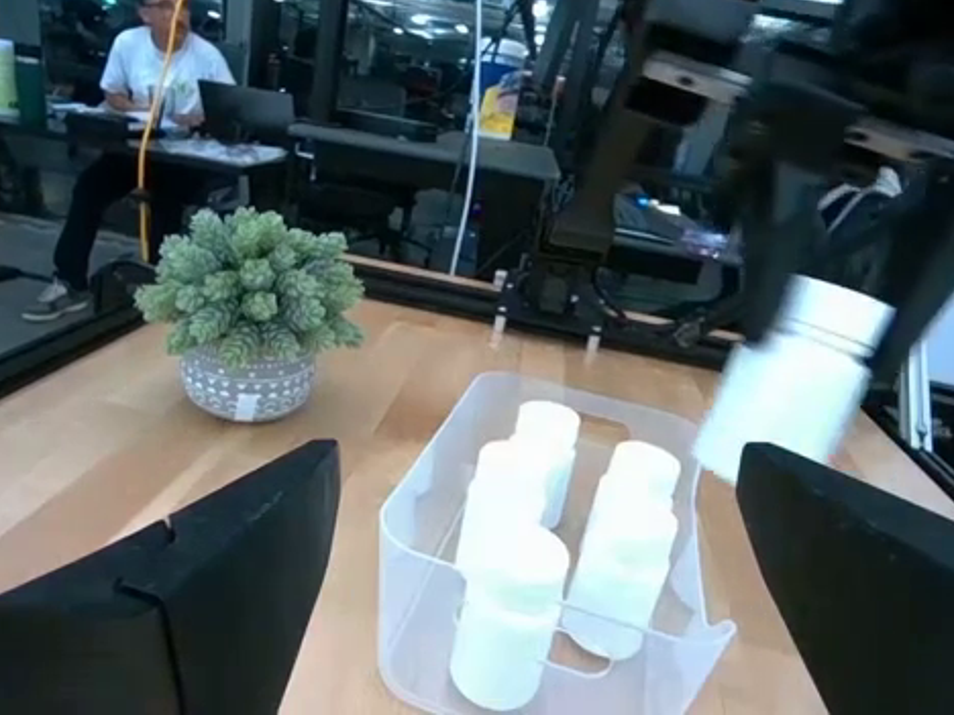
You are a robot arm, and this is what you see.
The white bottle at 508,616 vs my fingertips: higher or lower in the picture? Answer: lower
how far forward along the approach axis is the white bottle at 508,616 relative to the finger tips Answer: roughly 10.5 cm
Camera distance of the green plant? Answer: roughly 41.3 cm
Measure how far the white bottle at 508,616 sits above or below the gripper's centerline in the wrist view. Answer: down: 12.4 cm
